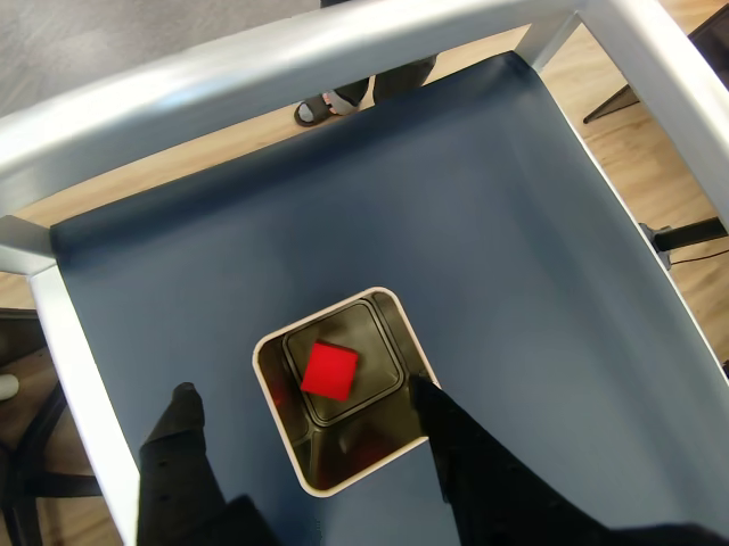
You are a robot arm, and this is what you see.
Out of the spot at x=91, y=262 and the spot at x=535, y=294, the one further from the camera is the spot at x=535, y=294.
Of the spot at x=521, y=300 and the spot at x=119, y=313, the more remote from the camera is the spot at x=521, y=300.
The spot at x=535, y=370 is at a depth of 8.3 in.
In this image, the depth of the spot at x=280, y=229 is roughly 7.7 in.
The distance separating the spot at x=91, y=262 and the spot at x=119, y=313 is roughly 1.5 in.
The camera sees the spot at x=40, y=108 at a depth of 4.7 in.
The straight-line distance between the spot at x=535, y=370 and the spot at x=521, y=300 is 2.1 in.
